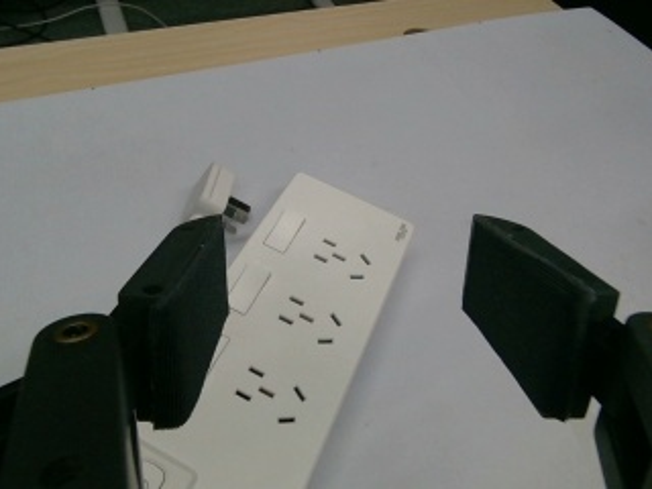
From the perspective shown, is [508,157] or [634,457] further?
[508,157]

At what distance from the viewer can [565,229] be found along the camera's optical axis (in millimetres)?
333

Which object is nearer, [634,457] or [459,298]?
[634,457]

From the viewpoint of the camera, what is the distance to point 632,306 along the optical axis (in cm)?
30.4

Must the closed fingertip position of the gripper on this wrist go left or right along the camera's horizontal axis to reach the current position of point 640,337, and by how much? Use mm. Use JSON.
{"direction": "right", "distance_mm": 41}

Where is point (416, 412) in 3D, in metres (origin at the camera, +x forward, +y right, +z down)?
(0.240, 0.049, 0.091)

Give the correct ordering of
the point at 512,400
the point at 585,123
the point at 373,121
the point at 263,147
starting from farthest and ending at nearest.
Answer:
the point at 585,123, the point at 373,121, the point at 263,147, the point at 512,400

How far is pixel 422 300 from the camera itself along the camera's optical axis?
279 mm

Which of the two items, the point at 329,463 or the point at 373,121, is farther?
the point at 373,121

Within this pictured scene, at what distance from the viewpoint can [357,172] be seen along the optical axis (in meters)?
0.330

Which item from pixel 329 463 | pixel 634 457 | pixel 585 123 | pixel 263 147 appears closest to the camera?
pixel 634 457

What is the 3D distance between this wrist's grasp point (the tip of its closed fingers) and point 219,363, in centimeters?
12.9

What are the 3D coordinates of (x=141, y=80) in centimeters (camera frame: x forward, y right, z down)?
(34.5, -14.6, -12.9)

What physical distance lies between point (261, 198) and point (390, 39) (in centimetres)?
23.8

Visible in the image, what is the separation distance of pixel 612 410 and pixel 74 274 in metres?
0.262

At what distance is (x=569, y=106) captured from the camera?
42.4 centimetres

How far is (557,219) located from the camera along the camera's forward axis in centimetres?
33.7

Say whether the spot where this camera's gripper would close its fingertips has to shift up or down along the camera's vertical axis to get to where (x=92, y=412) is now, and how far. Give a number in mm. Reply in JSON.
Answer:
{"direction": "down", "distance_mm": 19}

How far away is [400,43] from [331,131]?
15.0 centimetres

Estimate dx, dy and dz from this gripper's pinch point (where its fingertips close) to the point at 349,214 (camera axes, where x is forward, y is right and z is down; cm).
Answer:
(16.4, 0.7, -2.0)

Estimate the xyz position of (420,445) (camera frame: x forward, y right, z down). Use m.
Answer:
(0.231, 0.049, 0.105)

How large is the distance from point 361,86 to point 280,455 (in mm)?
303

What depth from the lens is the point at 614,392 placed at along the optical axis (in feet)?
0.237

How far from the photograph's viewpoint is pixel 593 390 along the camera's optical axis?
0.255 feet

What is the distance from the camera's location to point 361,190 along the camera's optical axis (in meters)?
0.321

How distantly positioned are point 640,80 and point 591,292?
536 millimetres

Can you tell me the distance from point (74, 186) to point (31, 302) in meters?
0.083
